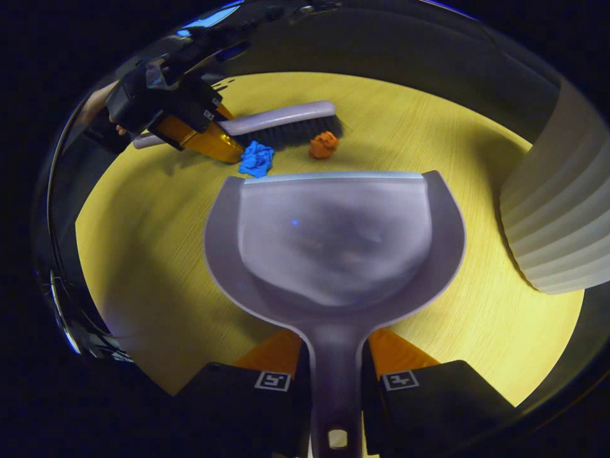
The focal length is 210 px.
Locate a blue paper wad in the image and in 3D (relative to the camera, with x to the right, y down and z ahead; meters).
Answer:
(257, 158), at (-0.055, -0.087, 0.209)

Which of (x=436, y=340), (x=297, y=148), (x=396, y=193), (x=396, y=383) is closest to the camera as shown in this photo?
(x=396, y=383)

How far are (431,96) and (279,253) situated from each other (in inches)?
15.85

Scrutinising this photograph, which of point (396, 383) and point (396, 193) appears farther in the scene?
point (396, 193)

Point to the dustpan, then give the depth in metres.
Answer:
[333,242], 0.160 metres

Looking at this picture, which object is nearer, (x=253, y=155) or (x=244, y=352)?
(x=244, y=352)

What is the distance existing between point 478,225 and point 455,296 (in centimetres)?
8.4

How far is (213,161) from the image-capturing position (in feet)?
0.807

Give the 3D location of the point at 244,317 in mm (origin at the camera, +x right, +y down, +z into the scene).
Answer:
(-54, 84, 154)

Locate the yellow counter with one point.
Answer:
(136, 254)

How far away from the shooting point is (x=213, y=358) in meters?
0.140

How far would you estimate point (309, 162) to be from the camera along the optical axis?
0.212 metres

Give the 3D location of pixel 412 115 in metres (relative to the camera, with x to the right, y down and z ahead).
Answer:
(0.150, -0.195, 0.226)

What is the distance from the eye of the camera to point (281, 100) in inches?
11.57

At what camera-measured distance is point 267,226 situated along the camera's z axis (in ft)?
0.570

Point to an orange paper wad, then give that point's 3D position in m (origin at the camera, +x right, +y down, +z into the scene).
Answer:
[323,145], at (0.017, -0.101, 0.200)

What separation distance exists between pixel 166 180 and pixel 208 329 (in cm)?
25.2

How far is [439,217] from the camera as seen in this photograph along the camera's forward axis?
0.137 m

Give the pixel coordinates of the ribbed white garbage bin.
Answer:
(568, 216)

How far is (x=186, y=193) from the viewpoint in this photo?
0.760ft

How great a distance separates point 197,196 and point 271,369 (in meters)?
0.224

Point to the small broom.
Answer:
[282, 124]

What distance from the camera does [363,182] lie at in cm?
16.7
